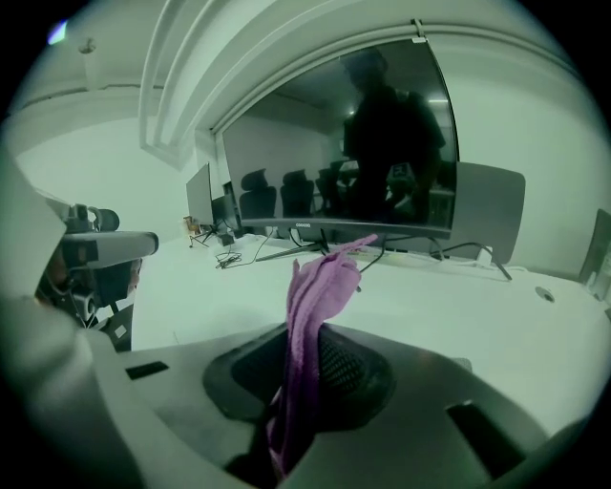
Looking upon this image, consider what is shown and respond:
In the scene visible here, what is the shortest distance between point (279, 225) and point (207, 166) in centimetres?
65.3

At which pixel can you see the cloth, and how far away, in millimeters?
(316, 297), 95 millimeters

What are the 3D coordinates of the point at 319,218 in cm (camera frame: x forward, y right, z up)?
(32.2, 3.1, 6.9)

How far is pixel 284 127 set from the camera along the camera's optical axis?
0.269m

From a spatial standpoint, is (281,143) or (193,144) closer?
(281,143)

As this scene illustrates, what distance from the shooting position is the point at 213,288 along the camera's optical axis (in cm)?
32.5

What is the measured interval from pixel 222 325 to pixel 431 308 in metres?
0.357

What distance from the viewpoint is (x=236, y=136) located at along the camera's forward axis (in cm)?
36.2

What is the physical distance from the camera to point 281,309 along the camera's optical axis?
24.3 centimetres

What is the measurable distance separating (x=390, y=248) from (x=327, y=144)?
32.0 cm

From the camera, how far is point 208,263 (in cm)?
48.9

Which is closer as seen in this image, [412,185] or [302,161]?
[412,185]

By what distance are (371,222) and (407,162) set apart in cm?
12.0

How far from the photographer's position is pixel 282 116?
0.258 m

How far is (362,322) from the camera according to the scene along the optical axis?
195 millimetres

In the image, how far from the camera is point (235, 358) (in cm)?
5.0

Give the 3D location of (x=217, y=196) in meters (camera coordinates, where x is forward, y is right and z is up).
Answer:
(1.272, -0.889, 0.526)

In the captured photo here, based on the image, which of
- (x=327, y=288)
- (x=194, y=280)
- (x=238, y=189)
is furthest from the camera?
(x=238, y=189)
